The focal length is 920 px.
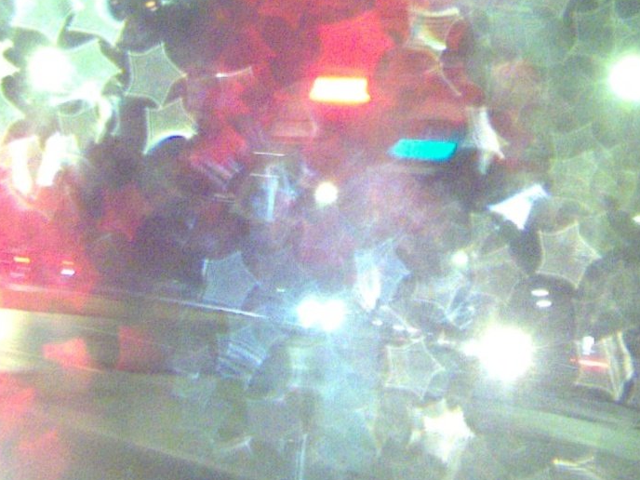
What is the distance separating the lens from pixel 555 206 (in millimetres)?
7920

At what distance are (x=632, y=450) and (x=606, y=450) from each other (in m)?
0.75

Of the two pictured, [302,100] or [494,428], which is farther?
[302,100]

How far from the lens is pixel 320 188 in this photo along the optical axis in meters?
11.2

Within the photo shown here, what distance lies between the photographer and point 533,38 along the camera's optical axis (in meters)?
7.96

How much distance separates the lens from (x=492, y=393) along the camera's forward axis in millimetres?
10617

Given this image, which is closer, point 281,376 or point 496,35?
point 496,35

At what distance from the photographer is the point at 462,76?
7.73 m

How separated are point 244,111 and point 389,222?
500 cm

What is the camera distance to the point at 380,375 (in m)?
15.0

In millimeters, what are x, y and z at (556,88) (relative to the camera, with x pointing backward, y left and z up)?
(-7807, -1977, 1222)

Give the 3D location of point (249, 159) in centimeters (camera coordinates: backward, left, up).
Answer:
(-1163, 90, 99)

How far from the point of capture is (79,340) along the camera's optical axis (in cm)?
1323

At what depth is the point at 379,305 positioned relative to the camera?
6.84 meters

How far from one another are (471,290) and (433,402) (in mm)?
5156

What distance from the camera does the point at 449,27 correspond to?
7097 millimetres

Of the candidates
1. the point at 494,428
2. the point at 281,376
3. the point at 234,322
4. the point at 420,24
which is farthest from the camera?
the point at 234,322

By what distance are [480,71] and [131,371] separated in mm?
5518

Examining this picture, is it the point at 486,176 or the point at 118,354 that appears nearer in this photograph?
the point at 486,176

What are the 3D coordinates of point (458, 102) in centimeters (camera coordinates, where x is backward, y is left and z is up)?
(-771, -115, 110)

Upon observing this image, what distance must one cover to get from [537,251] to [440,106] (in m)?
1.46

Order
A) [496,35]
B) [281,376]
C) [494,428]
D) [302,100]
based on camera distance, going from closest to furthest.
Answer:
[496,35] < [494,428] < [302,100] < [281,376]

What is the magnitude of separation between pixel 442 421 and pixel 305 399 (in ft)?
5.33
